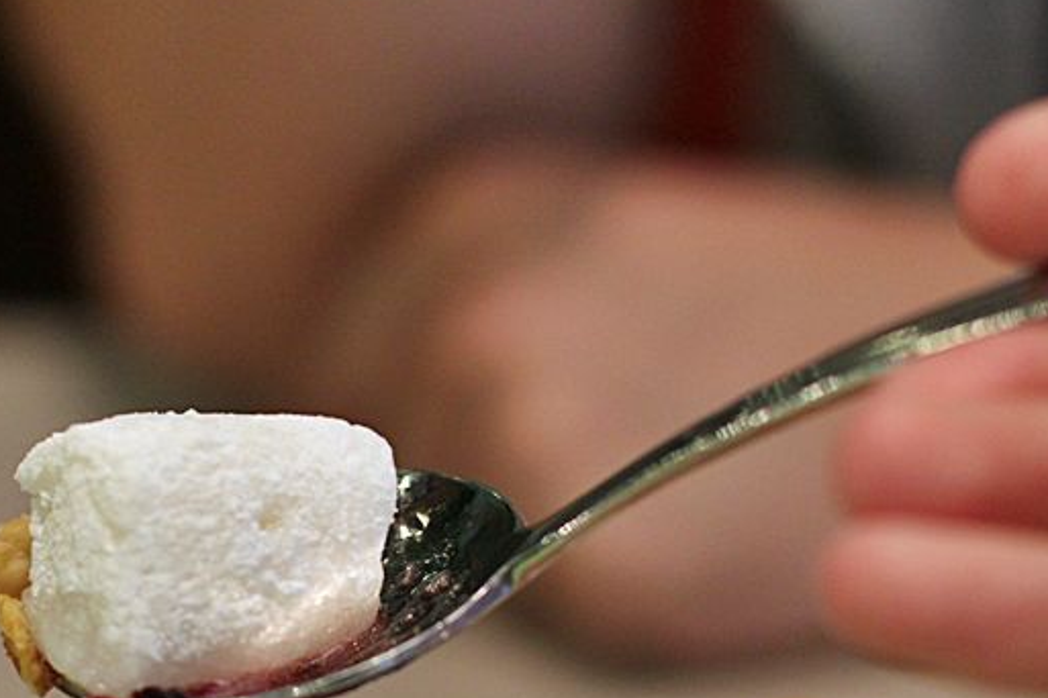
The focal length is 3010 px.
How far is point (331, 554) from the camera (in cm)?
28.1
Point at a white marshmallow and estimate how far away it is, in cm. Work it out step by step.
Pixel: (201, 543)
Opposite edges: (29, 576), (393, 511)
Size in the image = √((393 - 29)² + (576 - 511)²) = 370 px
True size ≈ 3.3 cm
Distance from the camera = focal length · true size / size in the image = 3010 · 3.3 / 370 = 26.8 cm
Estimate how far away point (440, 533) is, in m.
0.306
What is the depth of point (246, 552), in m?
0.273
